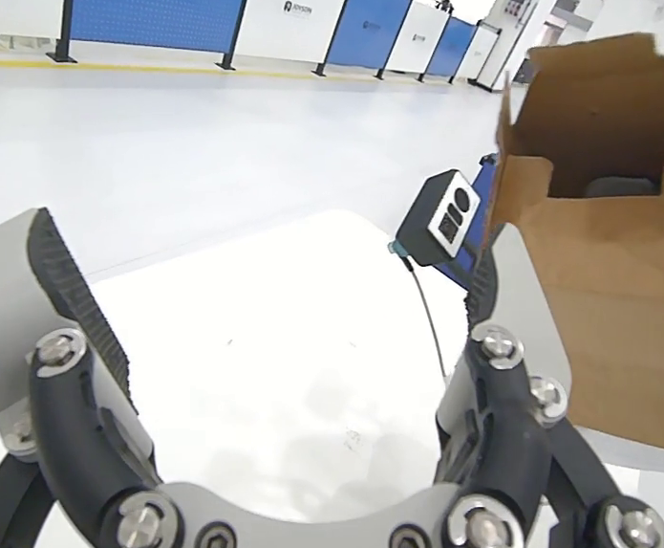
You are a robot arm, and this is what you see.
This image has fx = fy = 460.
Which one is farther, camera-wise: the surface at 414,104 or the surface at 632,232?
the surface at 414,104
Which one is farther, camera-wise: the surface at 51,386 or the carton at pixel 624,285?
the carton at pixel 624,285
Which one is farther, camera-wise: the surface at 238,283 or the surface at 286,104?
the surface at 286,104
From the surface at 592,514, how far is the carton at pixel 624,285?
121 mm
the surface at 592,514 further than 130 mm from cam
no
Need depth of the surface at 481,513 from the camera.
70 mm
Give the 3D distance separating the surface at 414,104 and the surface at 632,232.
5281 mm
